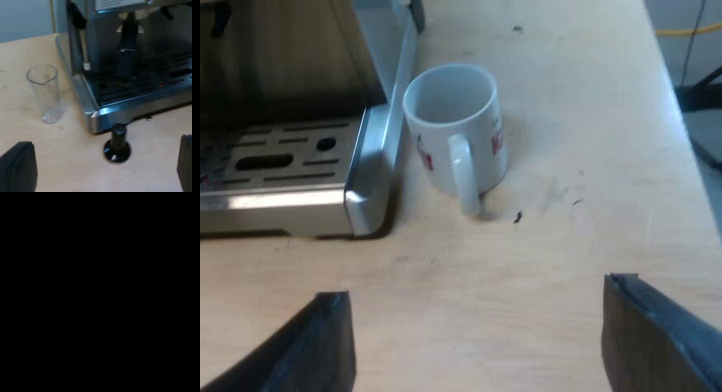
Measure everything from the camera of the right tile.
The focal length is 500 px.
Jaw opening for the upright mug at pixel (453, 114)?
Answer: 77 mm
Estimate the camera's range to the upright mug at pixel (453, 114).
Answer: 472 mm
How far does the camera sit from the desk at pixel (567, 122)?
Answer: 513 mm
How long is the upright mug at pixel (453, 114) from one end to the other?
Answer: 138 mm
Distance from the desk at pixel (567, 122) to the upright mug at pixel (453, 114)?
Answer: 123 mm
